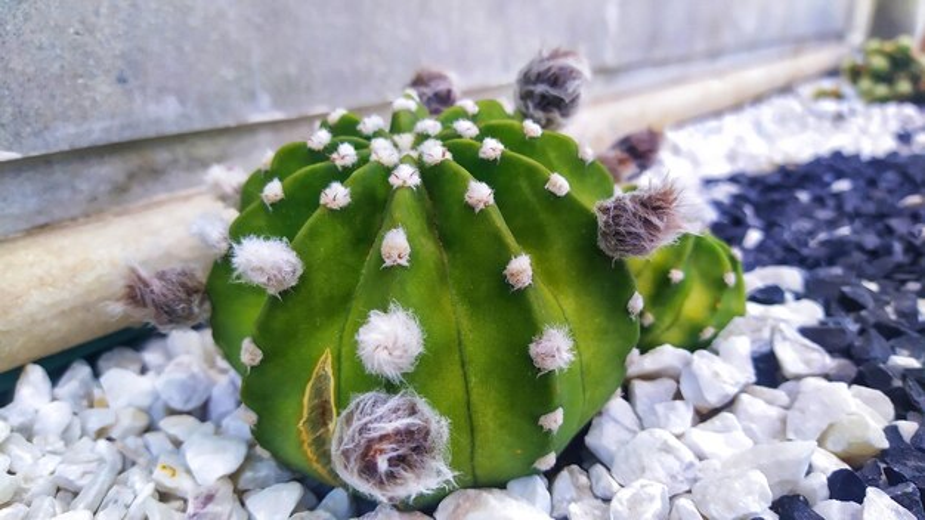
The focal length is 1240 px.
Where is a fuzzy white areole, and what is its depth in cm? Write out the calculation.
Pixel: (266, 263)
Edges: (232, 250), (300, 275)
Size in the image = sqrt((300 - 232)^2 + (275 - 250)^2) = 72 px
True size ≈ 1.9 cm
Depth = focal length * true size / size in the image = 1240 * 1.9 / 72 = 32.7 cm
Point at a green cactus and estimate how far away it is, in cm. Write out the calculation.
Pixel: (438, 293)
Edges: (243, 381), (668, 191)
Size in the image = sqrt((668 - 243)^2 + (381 - 191)^2) = 466 px
True size ≈ 12.9 cm
Depth = focal length * true size / size in the image = 1240 * 12.9 / 466 = 34.3 cm
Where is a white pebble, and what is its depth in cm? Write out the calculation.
Pixel: (775, 463)
Edges: (723, 464), (809, 463)
Size in the image = sqrt((809 - 723)^2 + (464 - 463)^2) = 86 px
True size ≈ 2.6 cm
Depth = focal length * true size / size in the image = 1240 * 2.6 / 86 = 37.5 cm
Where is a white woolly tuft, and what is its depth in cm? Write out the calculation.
Pixel: (392, 446)
Edges: (334, 427), (452, 471)
Size in the image = sqrt((452 - 334)^2 + (471 - 427)^2) = 126 px
True size ≈ 3.2 cm
Depth = focal length * true size / size in the image = 1240 * 3.2 / 126 = 31.5 cm
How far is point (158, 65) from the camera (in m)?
0.486
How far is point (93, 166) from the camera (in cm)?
47.4
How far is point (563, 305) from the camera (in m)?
0.354
